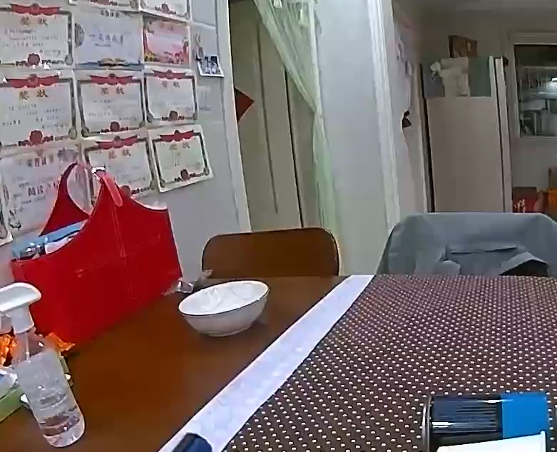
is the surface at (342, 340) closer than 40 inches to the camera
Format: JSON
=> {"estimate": true}
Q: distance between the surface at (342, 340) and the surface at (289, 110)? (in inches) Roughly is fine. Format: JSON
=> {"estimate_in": 86}
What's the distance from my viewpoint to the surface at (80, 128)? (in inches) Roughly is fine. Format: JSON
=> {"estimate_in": 45}
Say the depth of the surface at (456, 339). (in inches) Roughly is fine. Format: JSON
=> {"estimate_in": 23}
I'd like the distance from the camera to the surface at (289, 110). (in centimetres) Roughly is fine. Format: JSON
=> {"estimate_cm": 263}
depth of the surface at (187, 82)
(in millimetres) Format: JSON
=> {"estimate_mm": 1560}
